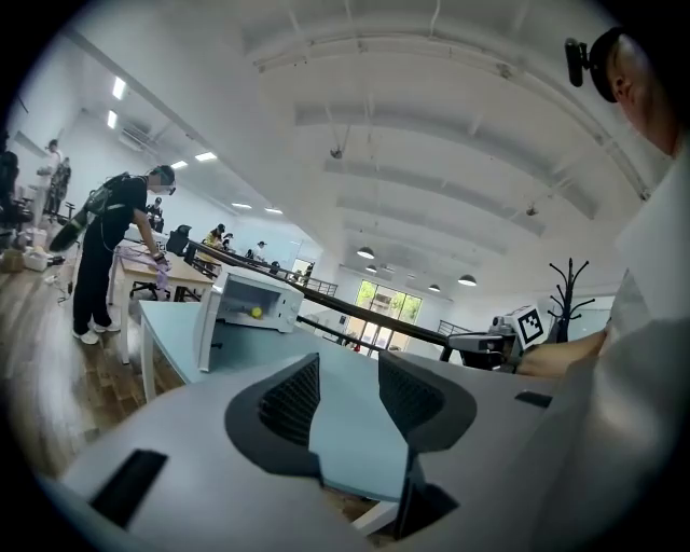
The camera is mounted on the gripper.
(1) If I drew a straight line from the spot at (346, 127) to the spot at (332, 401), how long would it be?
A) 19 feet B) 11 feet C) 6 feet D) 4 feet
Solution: B
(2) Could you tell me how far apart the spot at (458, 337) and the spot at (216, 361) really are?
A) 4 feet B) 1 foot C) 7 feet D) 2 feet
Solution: D
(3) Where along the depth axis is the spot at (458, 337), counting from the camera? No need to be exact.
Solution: 1 foot
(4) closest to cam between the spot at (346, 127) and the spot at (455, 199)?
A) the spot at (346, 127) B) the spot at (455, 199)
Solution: A
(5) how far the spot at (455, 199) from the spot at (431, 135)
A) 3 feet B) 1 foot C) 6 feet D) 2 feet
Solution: C
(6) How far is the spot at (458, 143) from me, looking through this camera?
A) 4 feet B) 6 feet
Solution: B
